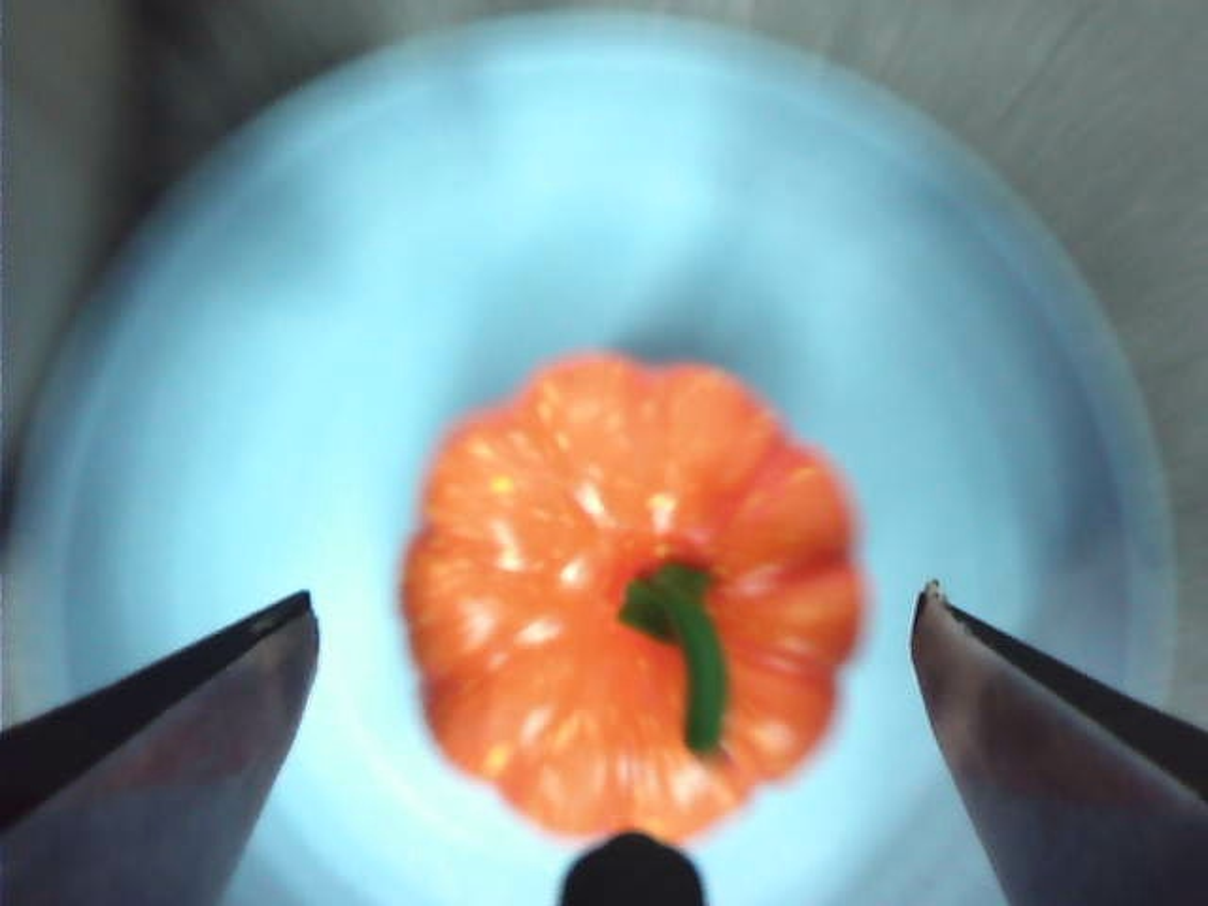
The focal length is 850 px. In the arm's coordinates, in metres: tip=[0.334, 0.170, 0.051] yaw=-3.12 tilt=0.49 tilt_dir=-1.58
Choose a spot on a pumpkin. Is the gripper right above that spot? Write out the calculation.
Pumpkin: at (633, 587)
Going straight down, the gripper lands at: (618, 615)
Offset right in the picture ≈ 0.002 m
Offset up in the picture ≈ 0.005 m
Picture right, in the arm's axes = (cos(yaw), sin(yaw)) = (cos(-3.12), sin(-3.12)) = (-1.000, -0.022)
Picture up, in the arm's axes = (-sin(yaw), cos(yaw)) = (0.022, -1.000)
Move = offset right × picture right + offset up × picture up = 0.002 × (-1.000, -0.022) + 0.005 × (0.022, -1.000) = (-0.002, -0.005) m
Target = tip + move = (0.334, 0.170) + (-0.002, -0.005) = (0.332, 0.165) m
Length of the move = √((-0.002)² + (-0.005)²) = 0.005 m
Lined up (within 0.02 m)? 0.005 < 0.02, so yes
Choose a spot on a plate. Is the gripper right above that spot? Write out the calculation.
Plate: at (285, 378)
Going straight down, the gripper lands at: (618, 615)
Offset right in the picture ≈ -0.067 m
Offset up in the picture ≈ 0.043 m
Picture right, in the arm's axes = (cos(yaw), sin(yaw)) = (cos(-3.12), sin(-3.12)) = (-1.000, -0.022)
Picture up, in the arm's axes = (-sin(yaw), cos(yaw)) = (0.022, -1.000)
Move = offset right × picture right + offset up × picture up = -0.067 × (-1.000, -0.022) + 0.043 × (0.022, -1.000) = (0.068, -0.042) m
Target = tip + move = (0.334, 0.170) + (0.068, -0.042) = (0.402, 0.128) m
Length of the move = √(0.068² + (-0.042)²) = 0.080 m
Lined up (within 0.02 m)? 0.080 ≥ 0.02, so no
